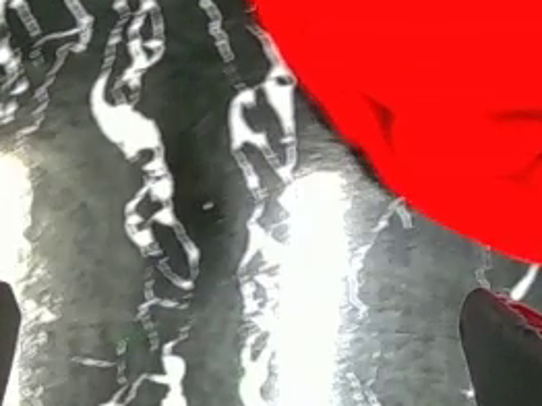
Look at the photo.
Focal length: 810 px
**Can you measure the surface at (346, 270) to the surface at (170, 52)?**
11.3cm

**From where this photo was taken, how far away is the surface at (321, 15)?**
30.1cm

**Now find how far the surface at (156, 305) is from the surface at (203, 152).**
6.4cm

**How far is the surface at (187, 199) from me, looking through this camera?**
32.2cm

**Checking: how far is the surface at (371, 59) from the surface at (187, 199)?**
9.0cm

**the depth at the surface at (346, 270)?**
33.2cm

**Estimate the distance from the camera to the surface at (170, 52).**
31.8cm

